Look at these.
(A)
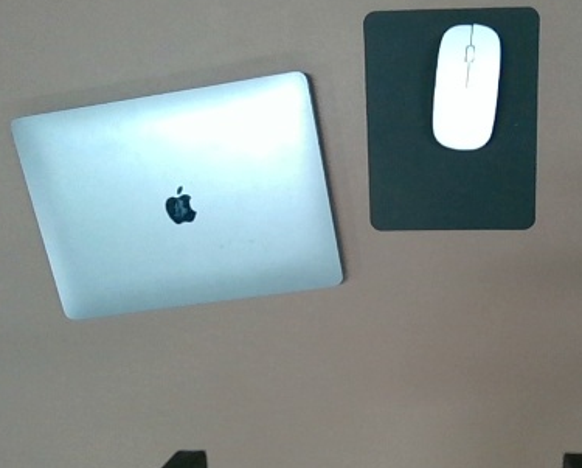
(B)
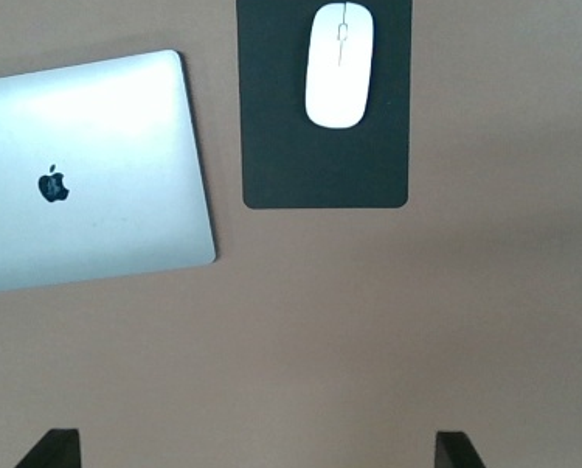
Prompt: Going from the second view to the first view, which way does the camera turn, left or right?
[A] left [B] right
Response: [A]

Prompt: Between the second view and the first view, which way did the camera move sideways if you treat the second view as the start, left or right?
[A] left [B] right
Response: [A]

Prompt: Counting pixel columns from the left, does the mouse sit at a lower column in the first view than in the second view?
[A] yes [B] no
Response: [B]

